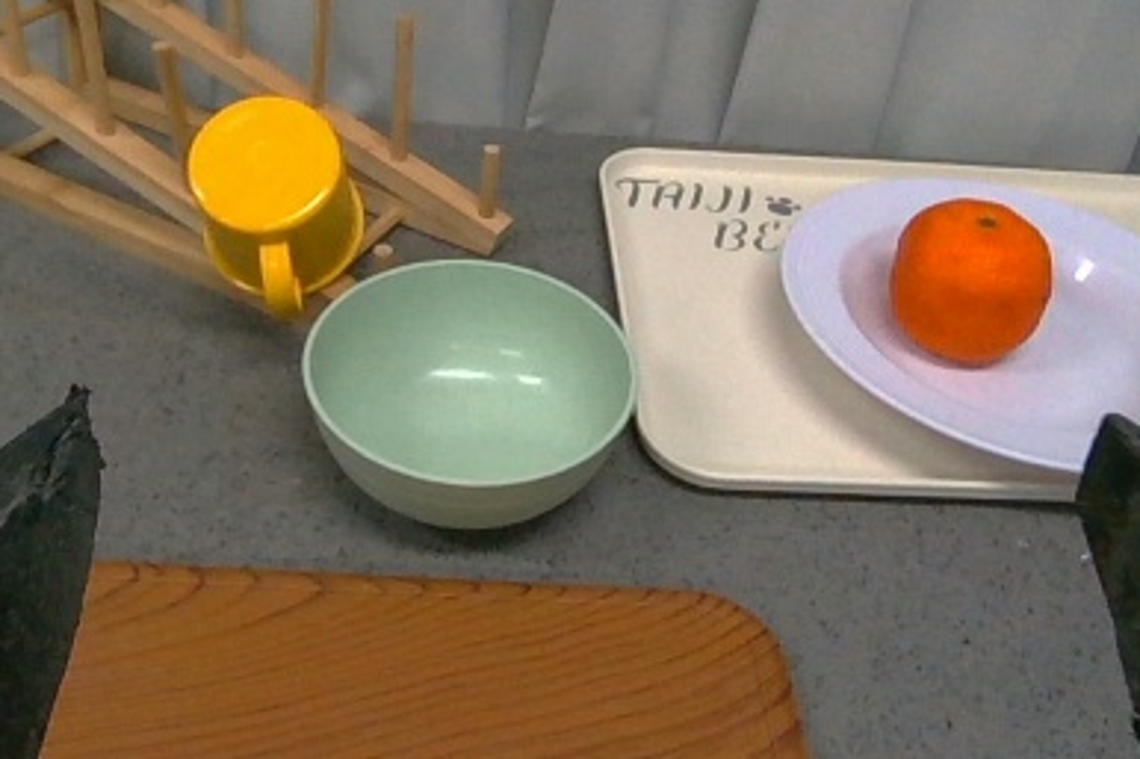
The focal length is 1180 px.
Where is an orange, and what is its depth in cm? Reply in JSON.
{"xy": [973, 279], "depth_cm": 53.8}
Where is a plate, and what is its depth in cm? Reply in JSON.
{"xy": [1135, 364], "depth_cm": 59.3}
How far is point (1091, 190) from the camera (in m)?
0.737
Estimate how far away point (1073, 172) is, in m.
0.757
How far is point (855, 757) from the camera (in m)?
0.399
